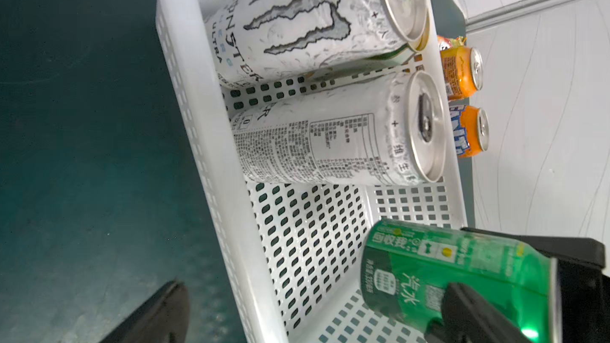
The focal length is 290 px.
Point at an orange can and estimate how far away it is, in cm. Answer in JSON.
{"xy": [461, 58], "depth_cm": 35.1}
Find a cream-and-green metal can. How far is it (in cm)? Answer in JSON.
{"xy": [415, 256], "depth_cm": 15.8}
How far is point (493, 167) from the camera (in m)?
0.748
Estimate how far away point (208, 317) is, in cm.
20.2
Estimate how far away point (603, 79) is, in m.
0.635
